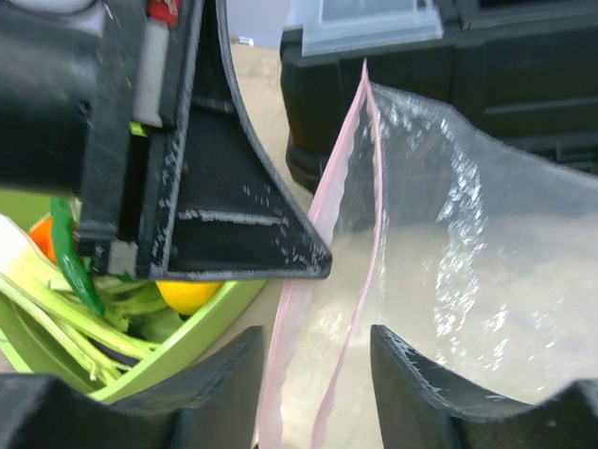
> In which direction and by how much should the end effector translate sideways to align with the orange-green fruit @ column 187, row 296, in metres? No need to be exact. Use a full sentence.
With respect to the gripper tips, the lateral displacement of the orange-green fruit @ column 187, row 296 is 0.10 metres left.
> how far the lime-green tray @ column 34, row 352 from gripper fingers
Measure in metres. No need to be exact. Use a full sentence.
The distance separating the lime-green tray @ column 34, row 352 from the fingertips is 0.35 metres.
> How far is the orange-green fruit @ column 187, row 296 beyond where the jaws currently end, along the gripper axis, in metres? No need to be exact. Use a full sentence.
Counting only the direction the gripper points, the orange-green fruit @ column 187, row 296 is ahead of the jaw tips by 0.13 metres.
